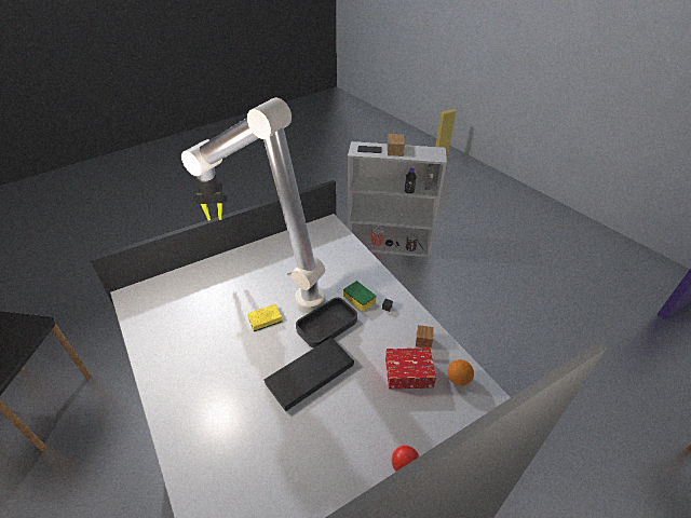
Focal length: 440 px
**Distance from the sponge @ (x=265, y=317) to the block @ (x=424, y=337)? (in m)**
0.51m

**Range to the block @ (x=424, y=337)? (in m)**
1.35m

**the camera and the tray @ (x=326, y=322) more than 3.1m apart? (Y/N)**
N

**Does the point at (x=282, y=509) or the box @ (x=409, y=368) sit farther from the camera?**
the box @ (x=409, y=368)

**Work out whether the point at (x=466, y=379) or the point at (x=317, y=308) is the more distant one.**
the point at (x=317, y=308)

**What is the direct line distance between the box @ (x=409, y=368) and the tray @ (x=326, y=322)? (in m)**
0.33m

